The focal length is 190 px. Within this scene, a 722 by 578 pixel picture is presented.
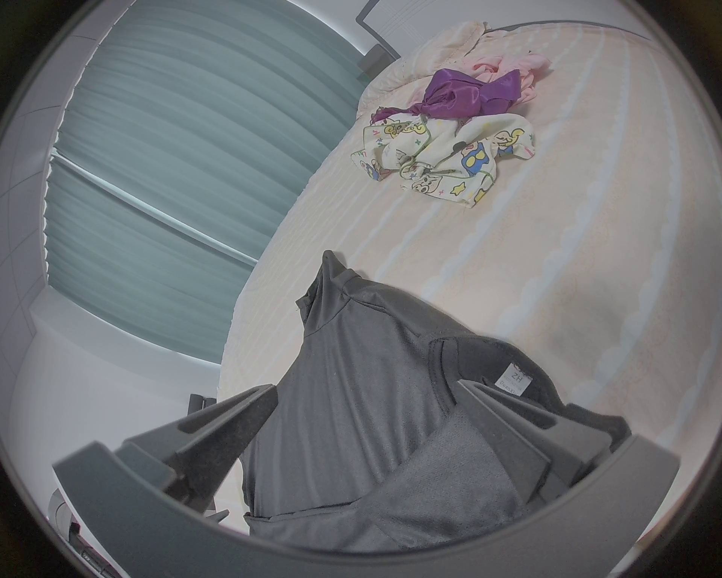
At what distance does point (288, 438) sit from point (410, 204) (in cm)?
40.7

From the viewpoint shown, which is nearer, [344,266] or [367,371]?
[367,371]

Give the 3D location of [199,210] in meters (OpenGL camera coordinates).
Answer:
(-1.241, 0.605, -1.167)

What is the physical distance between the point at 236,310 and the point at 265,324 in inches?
33.84

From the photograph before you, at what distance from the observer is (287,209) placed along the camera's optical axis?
4.666 ft

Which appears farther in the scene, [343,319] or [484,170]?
[343,319]

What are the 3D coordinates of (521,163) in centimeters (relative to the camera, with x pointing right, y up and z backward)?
(17.8, 13.8, -15.2)

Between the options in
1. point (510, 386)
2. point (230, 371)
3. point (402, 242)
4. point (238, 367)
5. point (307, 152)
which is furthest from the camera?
point (307, 152)

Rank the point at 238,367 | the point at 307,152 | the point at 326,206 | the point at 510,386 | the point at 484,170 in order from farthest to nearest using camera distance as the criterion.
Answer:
1. the point at 307,152
2. the point at 238,367
3. the point at 326,206
4. the point at 484,170
5. the point at 510,386

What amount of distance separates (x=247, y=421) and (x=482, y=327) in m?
0.166

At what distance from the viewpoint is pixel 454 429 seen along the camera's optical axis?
0.382ft

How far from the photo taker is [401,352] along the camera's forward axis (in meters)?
0.182

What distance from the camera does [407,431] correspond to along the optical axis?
143 mm

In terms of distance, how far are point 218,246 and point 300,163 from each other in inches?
37.17

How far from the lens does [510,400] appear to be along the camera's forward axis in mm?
60

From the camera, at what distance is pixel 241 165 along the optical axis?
111.8 centimetres

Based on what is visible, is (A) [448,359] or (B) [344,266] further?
(B) [344,266]

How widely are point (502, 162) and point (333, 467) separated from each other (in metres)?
0.402

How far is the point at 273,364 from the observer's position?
402 millimetres

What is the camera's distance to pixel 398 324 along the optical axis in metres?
0.197

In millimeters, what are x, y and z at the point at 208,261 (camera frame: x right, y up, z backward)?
(-1317, 243, -1423)

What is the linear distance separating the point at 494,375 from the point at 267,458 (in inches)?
15.86

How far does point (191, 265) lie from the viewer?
1381 millimetres
